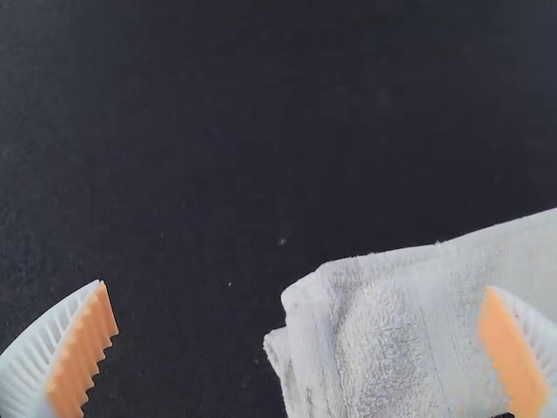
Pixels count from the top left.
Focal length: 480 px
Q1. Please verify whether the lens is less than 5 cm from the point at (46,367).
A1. no

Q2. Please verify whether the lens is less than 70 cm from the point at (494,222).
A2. yes

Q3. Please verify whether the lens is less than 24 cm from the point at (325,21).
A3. no

